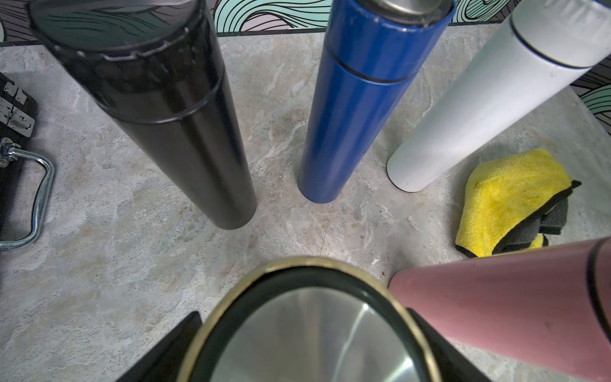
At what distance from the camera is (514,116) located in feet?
0.599

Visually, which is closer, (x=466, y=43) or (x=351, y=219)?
(x=351, y=219)

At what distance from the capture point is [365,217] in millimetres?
300

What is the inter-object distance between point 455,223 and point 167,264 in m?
0.390

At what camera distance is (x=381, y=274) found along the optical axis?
27.5 cm

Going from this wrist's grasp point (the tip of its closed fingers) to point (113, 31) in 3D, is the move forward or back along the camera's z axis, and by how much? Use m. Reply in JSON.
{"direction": "back", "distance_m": 0.021}

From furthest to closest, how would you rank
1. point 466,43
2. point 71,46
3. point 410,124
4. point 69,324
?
point 466,43, point 410,124, point 69,324, point 71,46

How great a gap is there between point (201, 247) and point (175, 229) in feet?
0.135

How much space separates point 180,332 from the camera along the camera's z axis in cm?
7.8

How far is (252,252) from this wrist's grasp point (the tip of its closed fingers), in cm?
18.6

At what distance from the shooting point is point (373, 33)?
10.4 centimetres

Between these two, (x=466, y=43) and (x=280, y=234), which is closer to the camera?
(x=280, y=234)

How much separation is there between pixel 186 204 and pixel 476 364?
39.8cm

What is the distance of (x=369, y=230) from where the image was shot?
29.4 centimetres

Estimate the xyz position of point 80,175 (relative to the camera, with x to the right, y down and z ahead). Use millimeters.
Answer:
(-292, -24, 283)

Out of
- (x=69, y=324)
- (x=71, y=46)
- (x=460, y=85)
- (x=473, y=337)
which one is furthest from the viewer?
(x=69, y=324)

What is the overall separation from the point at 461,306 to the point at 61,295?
15.45 inches

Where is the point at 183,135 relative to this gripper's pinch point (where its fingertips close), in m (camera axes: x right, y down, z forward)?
(-0.060, -0.079, 0.013)

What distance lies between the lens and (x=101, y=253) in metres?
0.253

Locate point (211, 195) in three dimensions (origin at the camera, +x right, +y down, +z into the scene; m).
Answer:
(-0.074, 0.001, 0.175)

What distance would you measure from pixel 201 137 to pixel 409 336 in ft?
0.413

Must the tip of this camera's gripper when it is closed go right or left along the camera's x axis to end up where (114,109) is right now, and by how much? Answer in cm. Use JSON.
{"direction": "left", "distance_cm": 7.8}

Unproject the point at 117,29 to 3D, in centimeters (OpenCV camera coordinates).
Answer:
(-6.5, -5.5, 7.5)

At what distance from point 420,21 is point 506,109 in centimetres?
13.6

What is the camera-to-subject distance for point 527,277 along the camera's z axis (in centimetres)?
12.0

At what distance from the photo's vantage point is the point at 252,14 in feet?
1.363
